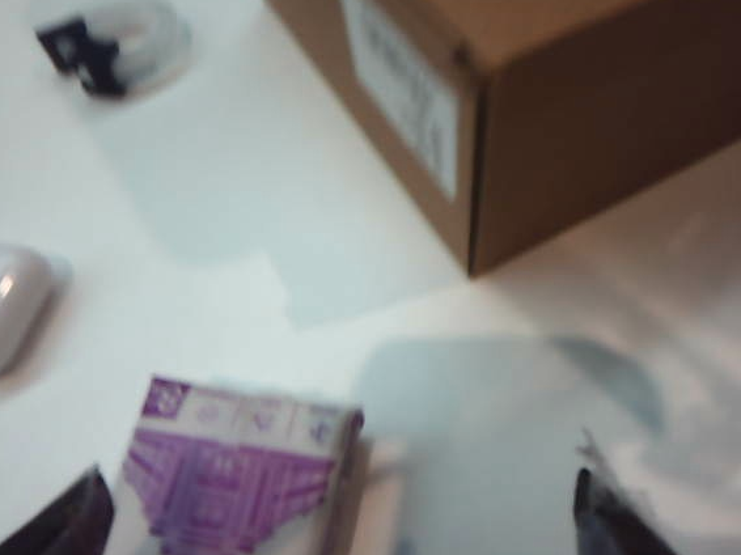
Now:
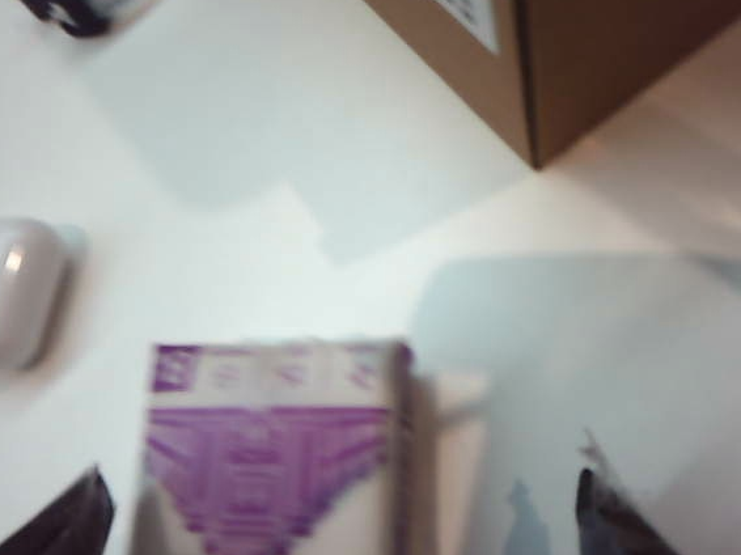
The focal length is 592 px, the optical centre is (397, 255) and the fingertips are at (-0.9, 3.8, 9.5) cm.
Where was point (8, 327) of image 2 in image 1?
out of view
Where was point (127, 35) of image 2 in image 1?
[140, 104]
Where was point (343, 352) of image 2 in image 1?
[308, 410]
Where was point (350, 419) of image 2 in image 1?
[302, 465]
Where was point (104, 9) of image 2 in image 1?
[123, 80]
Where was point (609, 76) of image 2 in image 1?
[534, 221]
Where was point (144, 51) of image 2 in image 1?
[154, 121]
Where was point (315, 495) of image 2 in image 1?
[262, 521]
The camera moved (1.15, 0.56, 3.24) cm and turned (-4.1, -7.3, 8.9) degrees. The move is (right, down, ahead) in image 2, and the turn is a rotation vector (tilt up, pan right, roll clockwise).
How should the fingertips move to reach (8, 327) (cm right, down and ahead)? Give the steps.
Match in image 1: out of view, so can't triangulate
Depth by eye ≈ 15.7 cm
Right of the camera = (x - centre x) * depth / focal length = (8 - 397) * 15.7 / 592 = -10.3 cm
Down from the camera = (y - centre y) * depth / focal length = (327 - 255) * 15.7 / 592 = 1.9 cm
From the fingertips = (right, down, depth) - fingertips = (-10.3, 1.9, 15.7) - (-0.9, 3.8, 9.5) = (-9.4, -1.9, 6.2) cm
Would closing now pinch that exact spot? no
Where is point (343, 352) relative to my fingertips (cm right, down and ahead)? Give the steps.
Match in image 1: (308, 410)
Lens distortion: small
Corrected for the turn = (308, 410) rotated by (4.1, 7.3, -8.9) degrees = (406, 370)
Disparity in x = 406 - 343 = 63 px
Pixels from centre = 406 - 397 = 9 px
Depth = (focal length * move right - pixels from centre * move ahead) / disparity = (592 * 1.15 - 9 * 3.24) / 63 = (680.8 - 29.16) / 63 = 651.64 / 63 = 10.3 cm
Right of the camera = (x - centre x) * depth / focal length = (343 - 397) * 10.3 / 592 = -0.9 cm
Down from the camera = (y - centre y) * depth / focal length = (352 - 255) * 10.3 / 592 = 1.7 cm
From the fingertips = (right, down, depth) - fingertips = (-0.9, 1.7, 10.3) - (-0.9, 3.8, 9.5) = (0.0, -2.1, 0.8) cm
Would closing now pinch that exact spot? no
